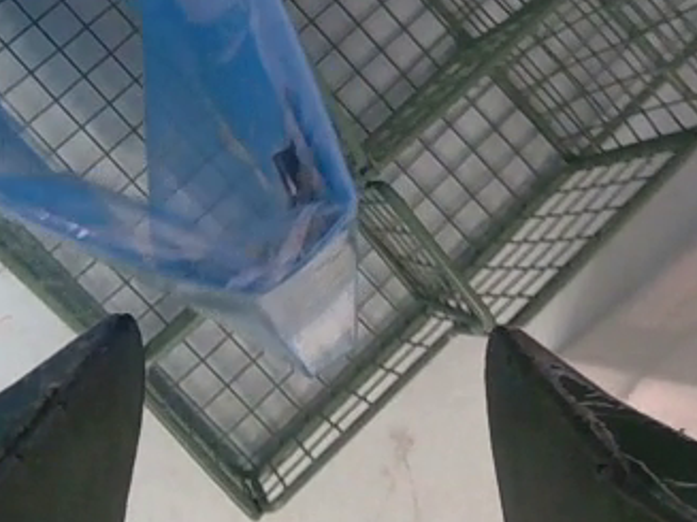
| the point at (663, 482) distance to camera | 8.6 centimetres |
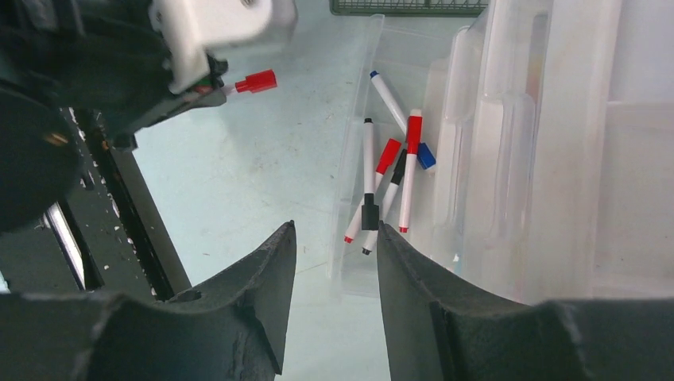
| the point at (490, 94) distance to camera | 20.0 centimetres |
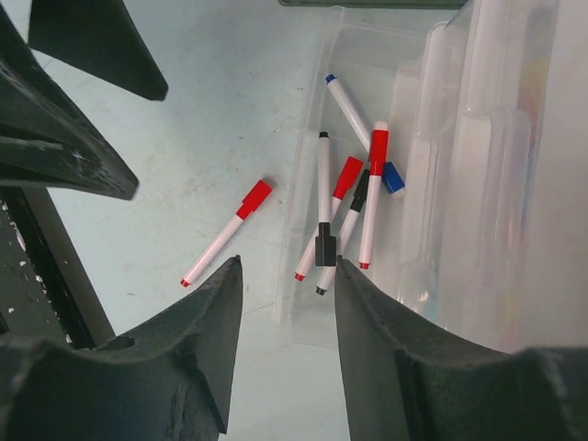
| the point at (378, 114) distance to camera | 32.6 centimetres |
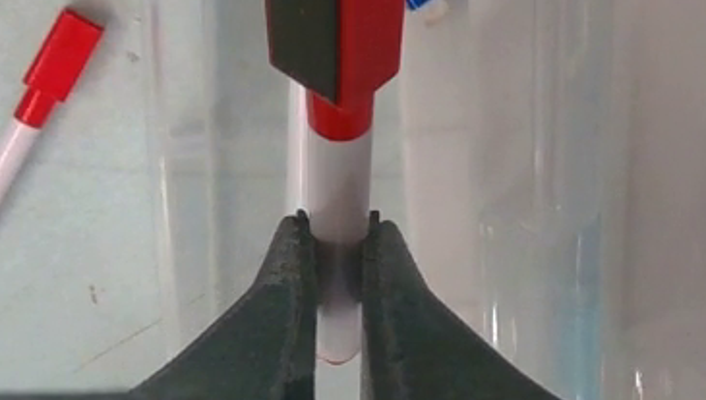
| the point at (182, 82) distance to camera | 25.1 centimetres |
